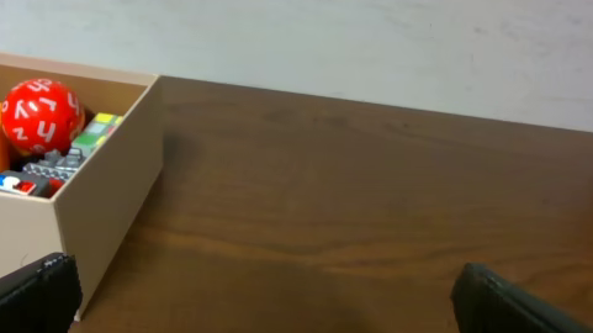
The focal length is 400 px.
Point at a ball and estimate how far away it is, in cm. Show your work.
Pixel: (42, 114)
Edges: (42, 79), (42, 152)
Apparent size = 152 − 79 = 73 px
Physical size ≈ 5.9 cm
Depth = focal length × physical size ÷ apparent size = 400 × 5.9 ÷ 73 = 32.3 cm
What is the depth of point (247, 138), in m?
0.49
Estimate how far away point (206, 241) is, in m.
0.34
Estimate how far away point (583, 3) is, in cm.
53.0
